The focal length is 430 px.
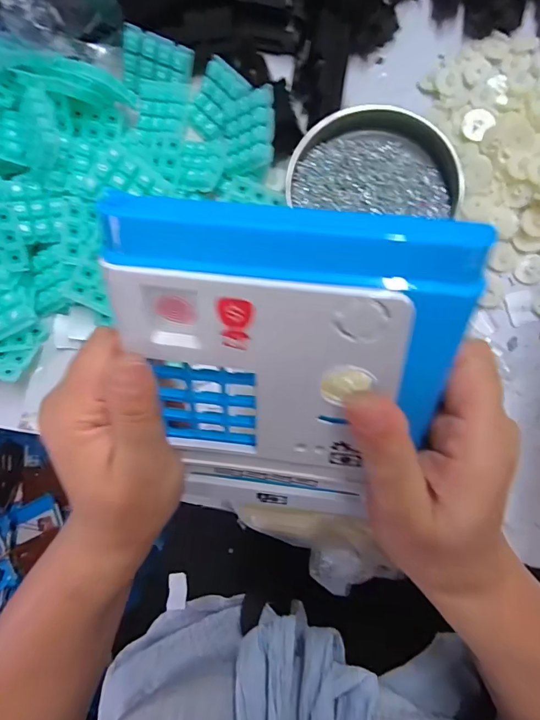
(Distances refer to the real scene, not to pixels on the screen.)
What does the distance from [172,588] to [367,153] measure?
0.425m

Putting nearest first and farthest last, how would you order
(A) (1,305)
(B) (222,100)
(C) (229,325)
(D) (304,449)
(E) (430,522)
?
(C) (229,325)
(E) (430,522)
(D) (304,449)
(A) (1,305)
(B) (222,100)

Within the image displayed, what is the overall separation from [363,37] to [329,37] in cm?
3.8

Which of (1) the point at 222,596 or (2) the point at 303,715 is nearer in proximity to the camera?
(2) the point at 303,715

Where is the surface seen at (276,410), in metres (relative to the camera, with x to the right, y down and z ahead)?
(0.003, 0.022, 0.186)

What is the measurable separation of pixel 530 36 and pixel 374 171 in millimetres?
182

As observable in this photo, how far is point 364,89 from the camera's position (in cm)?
38.0

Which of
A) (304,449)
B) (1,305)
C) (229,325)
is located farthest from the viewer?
(1,305)

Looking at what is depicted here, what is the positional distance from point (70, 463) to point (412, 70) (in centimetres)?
42.1

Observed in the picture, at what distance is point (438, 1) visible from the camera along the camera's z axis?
389mm

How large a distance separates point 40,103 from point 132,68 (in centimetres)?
10.0

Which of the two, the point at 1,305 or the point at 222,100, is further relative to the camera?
the point at 222,100

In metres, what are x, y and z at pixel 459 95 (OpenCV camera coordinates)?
(0.162, -0.225, 0.370)

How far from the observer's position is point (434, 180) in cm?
35.8

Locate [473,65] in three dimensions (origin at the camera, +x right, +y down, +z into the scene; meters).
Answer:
(0.175, -0.254, 0.374)

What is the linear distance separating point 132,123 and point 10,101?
0.093m

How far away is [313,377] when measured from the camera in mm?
168

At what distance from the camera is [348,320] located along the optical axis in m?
0.147

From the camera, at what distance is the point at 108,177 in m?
0.334

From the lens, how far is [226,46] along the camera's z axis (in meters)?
0.367

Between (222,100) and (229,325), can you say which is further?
(222,100)

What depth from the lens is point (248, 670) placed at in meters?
0.238

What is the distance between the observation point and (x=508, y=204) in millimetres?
353
